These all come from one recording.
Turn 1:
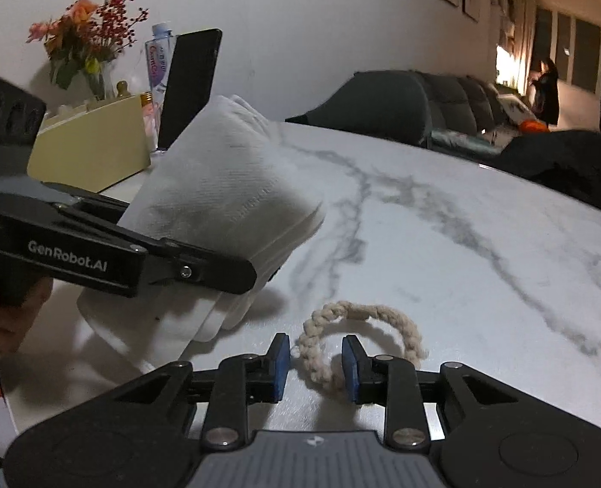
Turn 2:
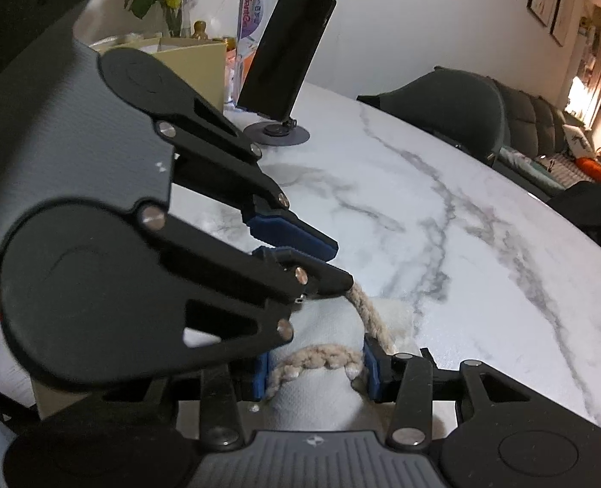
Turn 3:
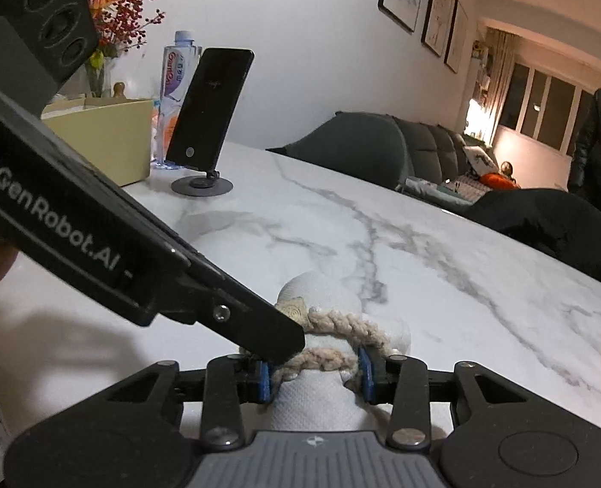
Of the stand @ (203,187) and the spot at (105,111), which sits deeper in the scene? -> The stand @ (203,187).
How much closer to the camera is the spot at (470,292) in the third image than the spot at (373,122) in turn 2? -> 21.5 cm.
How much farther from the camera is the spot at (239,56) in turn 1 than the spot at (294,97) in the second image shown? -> 57.0 cm.
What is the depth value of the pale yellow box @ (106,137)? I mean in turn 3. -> 34.0 cm.
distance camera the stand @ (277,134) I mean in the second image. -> 39.9 cm.
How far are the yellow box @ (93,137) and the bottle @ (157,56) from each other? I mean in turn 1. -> 16.3 cm.
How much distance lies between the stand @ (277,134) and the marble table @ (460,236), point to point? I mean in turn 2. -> 25.7 cm.
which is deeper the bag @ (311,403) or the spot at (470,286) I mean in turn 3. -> The spot at (470,286).
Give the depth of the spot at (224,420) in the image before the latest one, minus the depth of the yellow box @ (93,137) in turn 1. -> -28.9 cm.
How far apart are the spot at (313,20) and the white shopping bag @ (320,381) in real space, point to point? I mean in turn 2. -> 35.5 cm.
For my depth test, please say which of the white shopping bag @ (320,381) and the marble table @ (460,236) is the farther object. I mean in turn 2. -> The marble table.
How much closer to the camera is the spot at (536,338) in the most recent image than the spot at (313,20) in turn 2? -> 6.4 cm.
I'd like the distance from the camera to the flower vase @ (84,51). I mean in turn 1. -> 46.9 cm.
